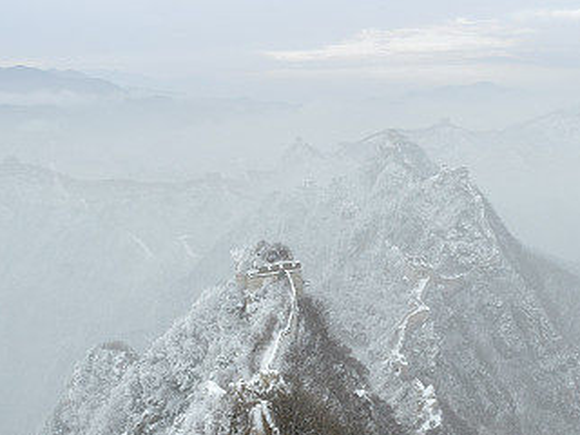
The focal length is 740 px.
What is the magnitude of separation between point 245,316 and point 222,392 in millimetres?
11574

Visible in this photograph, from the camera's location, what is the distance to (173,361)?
5085 cm

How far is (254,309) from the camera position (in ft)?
163

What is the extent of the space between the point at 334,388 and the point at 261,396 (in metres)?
10.5

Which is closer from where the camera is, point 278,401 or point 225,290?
point 278,401

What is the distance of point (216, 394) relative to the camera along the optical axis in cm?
3861

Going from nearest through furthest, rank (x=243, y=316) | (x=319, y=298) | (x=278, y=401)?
(x=278, y=401)
(x=243, y=316)
(x=319, y=298)

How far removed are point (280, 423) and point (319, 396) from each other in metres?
8.35

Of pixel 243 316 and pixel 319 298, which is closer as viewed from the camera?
pixel 243 316

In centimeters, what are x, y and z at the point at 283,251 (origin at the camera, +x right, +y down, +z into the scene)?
(-41, 296, 5883)

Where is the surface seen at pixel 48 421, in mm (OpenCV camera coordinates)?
(-21415, 18503, 66312)

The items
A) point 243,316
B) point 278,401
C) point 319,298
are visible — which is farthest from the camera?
point 319,298

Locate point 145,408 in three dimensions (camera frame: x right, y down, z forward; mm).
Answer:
(-9340, 12712, 48094)

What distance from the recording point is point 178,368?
162ft

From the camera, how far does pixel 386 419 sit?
175ft

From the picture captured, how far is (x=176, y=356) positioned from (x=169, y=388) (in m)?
2.98

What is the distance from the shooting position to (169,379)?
4930 centimetres

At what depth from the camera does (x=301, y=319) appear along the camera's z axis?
49518 millimetres

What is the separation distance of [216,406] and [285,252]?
23.9 meters

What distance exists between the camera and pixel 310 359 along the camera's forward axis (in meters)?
46.7

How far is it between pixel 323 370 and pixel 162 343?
13583 mm

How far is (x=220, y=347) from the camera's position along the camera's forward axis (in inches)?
1882
